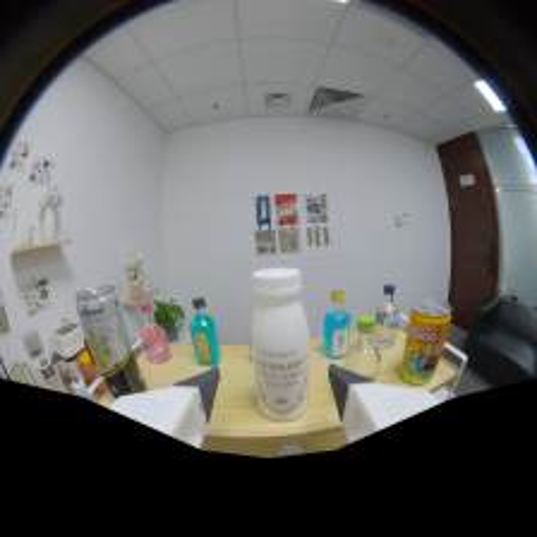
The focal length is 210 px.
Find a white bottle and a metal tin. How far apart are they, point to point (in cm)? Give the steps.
White bottle: pixel (281, 332), depth ≈ 15.5 cm
Metal tin: pixel (99, 312), depth ≈ 14.9 cm
Offset in the image plane ≈ 17.3 cm
Depth offset = 15.5 − 14.9 = 0.6 cm
Total distance = √(offset in the image plane² + depth offset²) = √(17.3² + 0.6²) = 17.3 cm
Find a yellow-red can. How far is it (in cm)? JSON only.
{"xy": [430, 317], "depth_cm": 16.4}
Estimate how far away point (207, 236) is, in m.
1.95
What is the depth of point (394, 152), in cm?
184.8
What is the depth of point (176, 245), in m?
1.95
